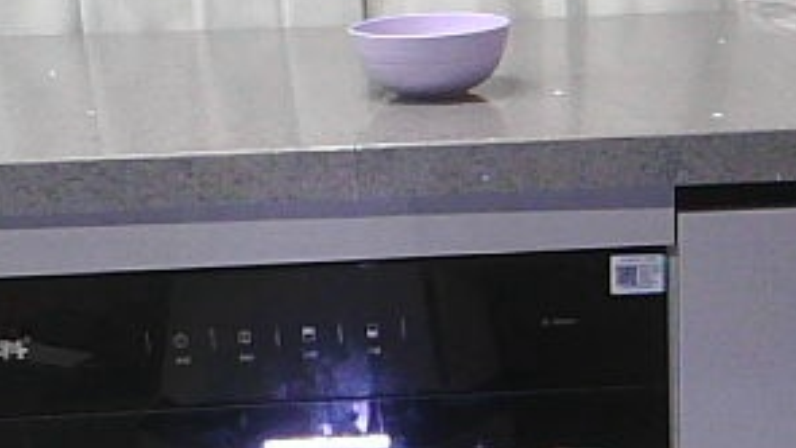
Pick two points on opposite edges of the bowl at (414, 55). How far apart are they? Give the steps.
Physical size ≈ 11.2 cm
Edge pixels: (360, 55), (500, 55)
Size in the image = 500 - 360 = 140 px
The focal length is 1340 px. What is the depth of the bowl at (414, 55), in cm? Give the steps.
Depth = focal length * physical size / size in the image = 1340 * 11.2 / 140 = 107.2 cm
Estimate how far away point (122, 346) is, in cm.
95.4
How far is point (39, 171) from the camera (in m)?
0.93
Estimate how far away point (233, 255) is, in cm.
93.1
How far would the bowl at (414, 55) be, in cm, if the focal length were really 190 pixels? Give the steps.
Depth = focal length * physical size / size in the image = 190 * 11.2 / 140 = 15.2 cm
